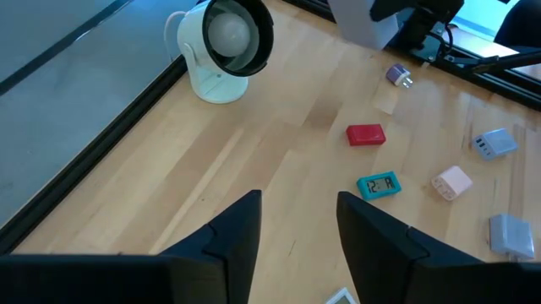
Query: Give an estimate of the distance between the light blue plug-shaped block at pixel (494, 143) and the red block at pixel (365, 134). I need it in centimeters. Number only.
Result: 24.2
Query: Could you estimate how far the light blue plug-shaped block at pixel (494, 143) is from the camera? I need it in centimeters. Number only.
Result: 49.2
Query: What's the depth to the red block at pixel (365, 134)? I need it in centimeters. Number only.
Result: 47.9
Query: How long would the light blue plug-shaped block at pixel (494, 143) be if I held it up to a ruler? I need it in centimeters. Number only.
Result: 6.6
